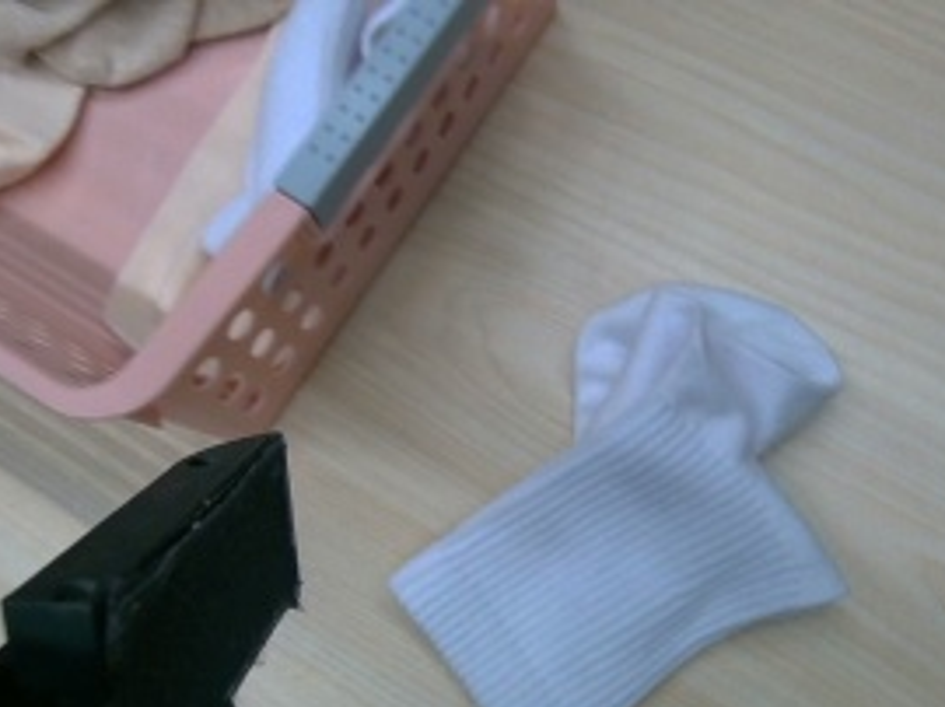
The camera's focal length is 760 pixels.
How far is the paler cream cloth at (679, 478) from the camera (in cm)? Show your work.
Real span ≈ 14.3 cm
Edge pixels: (424, 633), (837, 383)
Span in the image = sqrt((837 - 424)^2 + (633 - 383)^2) = 483 px
Depth = focal length * real span / span in the image = 760 * 14.3 / 483 = 22.5 cm
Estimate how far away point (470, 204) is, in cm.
25.9
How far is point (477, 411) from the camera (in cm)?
24.2
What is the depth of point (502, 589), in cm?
21.9
